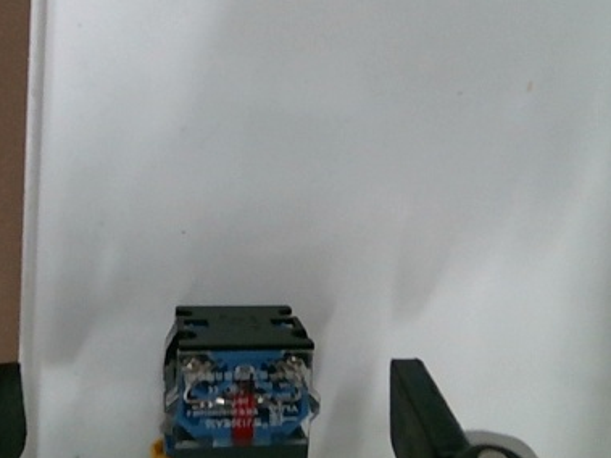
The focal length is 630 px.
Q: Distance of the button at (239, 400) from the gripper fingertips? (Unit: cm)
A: 2.1 centimetres
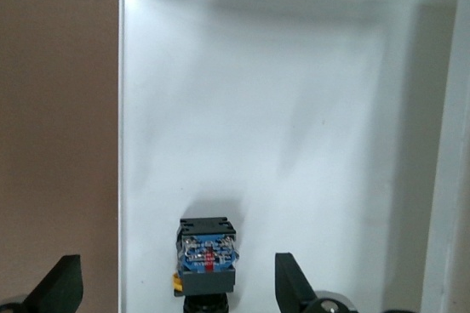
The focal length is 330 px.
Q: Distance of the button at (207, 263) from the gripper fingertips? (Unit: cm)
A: 3.6 centimetres
